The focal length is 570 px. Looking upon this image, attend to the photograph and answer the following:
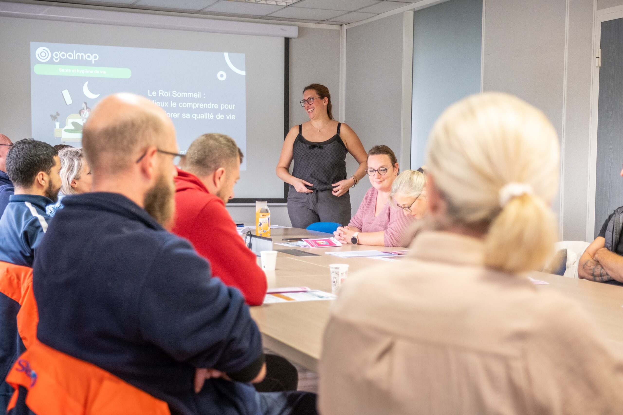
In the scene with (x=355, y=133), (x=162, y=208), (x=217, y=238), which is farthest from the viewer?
(x=355, y=133)

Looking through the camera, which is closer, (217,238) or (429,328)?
(429,328)

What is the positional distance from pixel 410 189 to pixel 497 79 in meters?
2.41

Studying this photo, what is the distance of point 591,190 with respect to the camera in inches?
181

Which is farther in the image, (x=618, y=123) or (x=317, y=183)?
(x=317, y=183)

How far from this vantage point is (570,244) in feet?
11.4

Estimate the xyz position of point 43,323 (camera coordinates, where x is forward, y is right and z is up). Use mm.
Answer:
(1153, -541, -233)

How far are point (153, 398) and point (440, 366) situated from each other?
619mm

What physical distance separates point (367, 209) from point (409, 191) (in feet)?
2.20

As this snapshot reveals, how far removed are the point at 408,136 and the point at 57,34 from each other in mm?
3933

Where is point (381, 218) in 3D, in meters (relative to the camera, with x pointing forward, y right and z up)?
(3.83, 0.47, -0.07)

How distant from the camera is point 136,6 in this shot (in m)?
6.21

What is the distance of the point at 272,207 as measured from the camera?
22.8 ft

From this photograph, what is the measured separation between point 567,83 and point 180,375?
14.6 feet

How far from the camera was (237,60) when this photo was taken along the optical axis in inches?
265

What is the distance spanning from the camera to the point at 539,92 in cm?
491

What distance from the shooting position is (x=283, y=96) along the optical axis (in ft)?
22.7

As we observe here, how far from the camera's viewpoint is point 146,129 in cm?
125

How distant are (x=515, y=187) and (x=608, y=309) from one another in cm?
133

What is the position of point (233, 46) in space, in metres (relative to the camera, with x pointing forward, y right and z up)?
(6.70, -0.91, 1.88)

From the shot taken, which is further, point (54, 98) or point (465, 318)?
point (54, 98)

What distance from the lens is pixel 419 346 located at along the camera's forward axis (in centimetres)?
75

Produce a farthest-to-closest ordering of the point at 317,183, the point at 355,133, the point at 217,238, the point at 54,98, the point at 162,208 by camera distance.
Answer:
the point at 355,133
the point at 54,98
the point at 317,183
the point at 217,238
the point at 162,208
